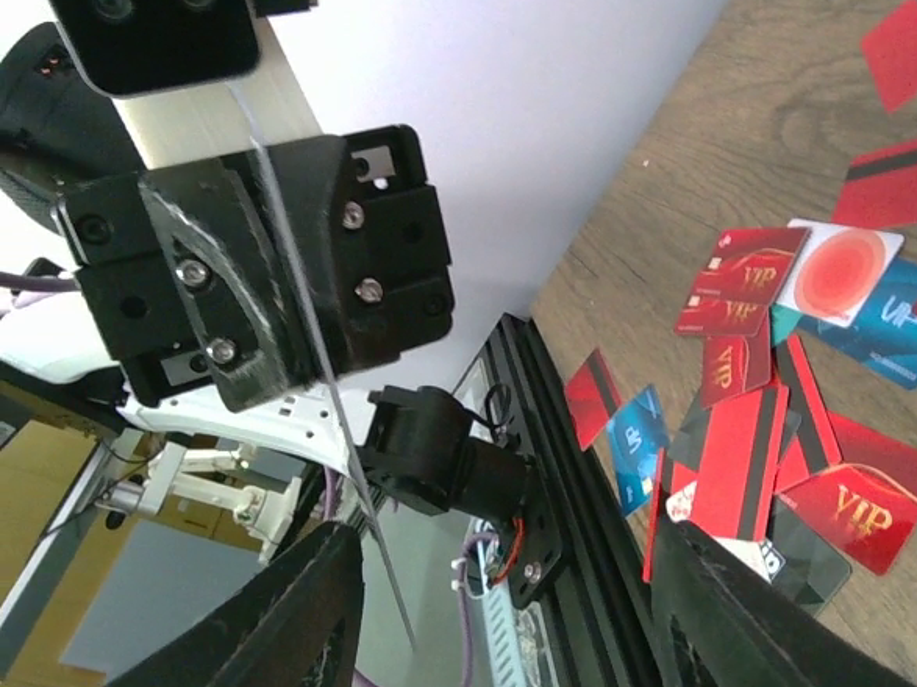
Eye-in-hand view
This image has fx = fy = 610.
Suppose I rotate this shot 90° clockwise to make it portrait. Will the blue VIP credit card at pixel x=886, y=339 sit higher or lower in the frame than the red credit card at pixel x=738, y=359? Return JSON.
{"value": "lower"}
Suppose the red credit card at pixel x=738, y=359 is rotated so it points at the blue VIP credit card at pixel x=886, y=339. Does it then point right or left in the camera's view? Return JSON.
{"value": "right"}
